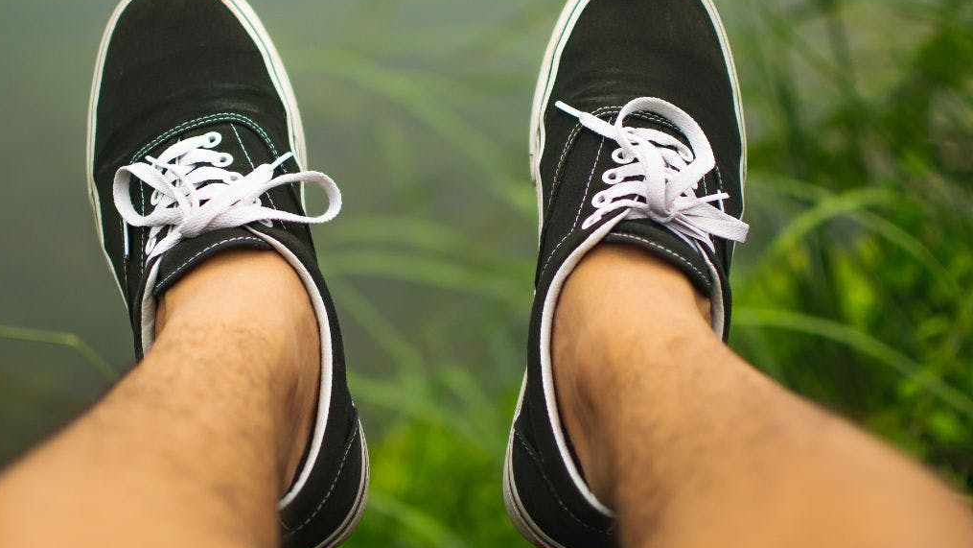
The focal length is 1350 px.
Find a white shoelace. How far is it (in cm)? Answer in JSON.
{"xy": [208, 194], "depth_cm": 59.9}
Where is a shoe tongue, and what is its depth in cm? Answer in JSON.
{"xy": [201, 252], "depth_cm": 56.0}
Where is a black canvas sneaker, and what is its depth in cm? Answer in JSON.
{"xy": [627, 189], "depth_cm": 58.7}
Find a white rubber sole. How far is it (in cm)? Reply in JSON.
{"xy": [538, 147], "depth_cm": 67.2}
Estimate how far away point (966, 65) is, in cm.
60.8
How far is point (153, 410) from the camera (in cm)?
45.2
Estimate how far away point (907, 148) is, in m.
0.63
